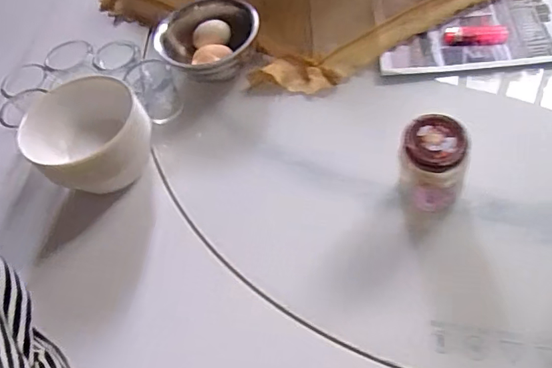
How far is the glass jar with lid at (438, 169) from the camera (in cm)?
47.4
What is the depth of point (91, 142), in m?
0.483
